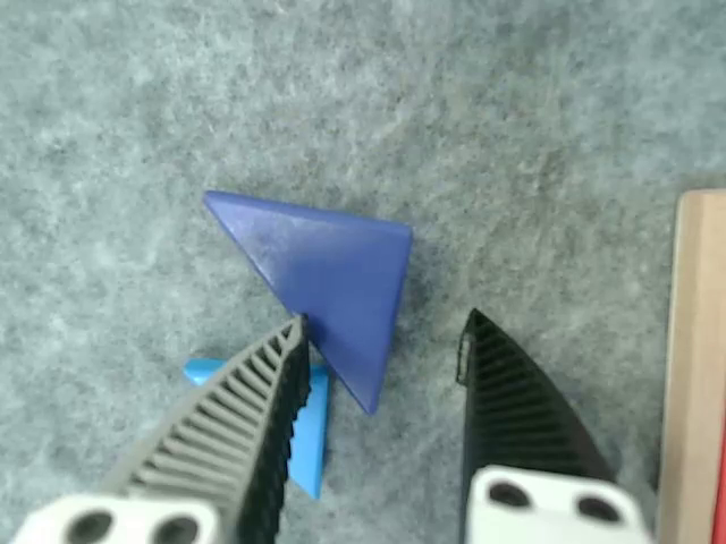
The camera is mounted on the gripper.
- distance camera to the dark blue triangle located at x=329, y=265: 4.1 inches
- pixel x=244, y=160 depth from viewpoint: 4.3 inches
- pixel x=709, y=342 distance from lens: 4.5 inches
